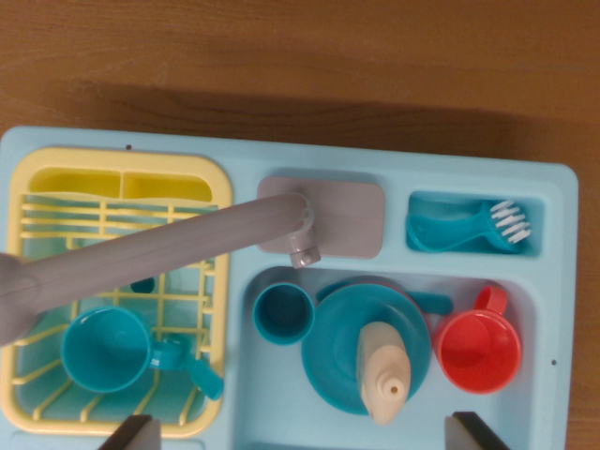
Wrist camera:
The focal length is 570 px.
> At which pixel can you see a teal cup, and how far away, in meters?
284,312, 0.587 metres
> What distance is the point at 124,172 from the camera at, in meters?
0.525 metres
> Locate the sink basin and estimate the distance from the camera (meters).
273,394, 0.599 metres
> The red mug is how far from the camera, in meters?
0.600 metres
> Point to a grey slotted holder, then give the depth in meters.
I can't see the grey slotted holder here.
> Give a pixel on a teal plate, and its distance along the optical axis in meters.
333,366, 0.591 metres
